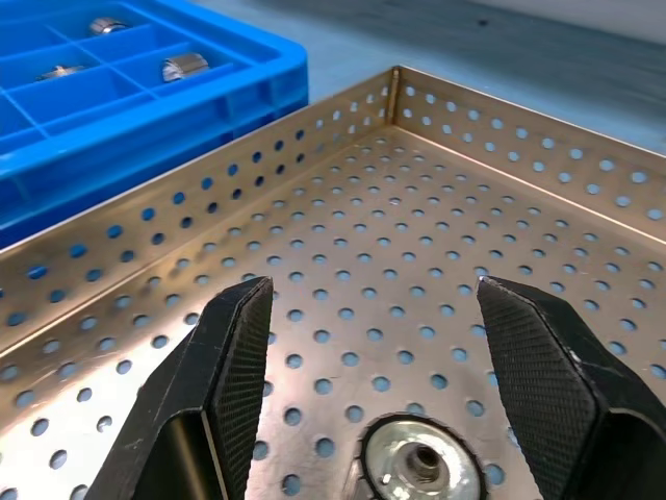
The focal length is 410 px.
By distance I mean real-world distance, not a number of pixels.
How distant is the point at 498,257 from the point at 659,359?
0.237 ft

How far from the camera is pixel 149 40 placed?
11.98 inches

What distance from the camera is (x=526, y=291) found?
0.084 metres

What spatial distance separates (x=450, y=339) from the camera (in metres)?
0.160

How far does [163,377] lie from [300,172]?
0.615ft

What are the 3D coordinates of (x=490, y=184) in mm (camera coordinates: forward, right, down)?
(234, 94, -39)

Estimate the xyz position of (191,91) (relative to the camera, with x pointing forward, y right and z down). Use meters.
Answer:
(0.186, -0.063, -0.074)

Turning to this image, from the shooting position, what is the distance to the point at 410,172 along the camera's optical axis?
0.243 meters

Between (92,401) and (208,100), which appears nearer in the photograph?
(92,401)

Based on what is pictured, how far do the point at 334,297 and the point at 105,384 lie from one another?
3.71 inches

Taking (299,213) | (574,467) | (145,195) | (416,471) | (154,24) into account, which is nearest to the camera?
(574,467)

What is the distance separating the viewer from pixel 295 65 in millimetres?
213

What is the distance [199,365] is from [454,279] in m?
0.142

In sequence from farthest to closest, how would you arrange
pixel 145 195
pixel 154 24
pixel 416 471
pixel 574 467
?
pixel 154 24 > pixel 145 195 > pixel 416 471 > pixel 574 467

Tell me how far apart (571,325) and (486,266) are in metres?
0.122

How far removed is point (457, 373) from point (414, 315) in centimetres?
2.9

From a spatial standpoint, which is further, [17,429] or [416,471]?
[17,429]

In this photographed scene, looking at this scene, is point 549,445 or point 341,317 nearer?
point 549,445

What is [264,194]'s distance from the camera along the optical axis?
0.225 metres

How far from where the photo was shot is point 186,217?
0.648 feet

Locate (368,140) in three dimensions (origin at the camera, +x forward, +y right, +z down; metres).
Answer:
(0.268, 0.027, -0.074)

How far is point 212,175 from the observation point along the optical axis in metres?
0.191

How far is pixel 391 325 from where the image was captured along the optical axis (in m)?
0.166
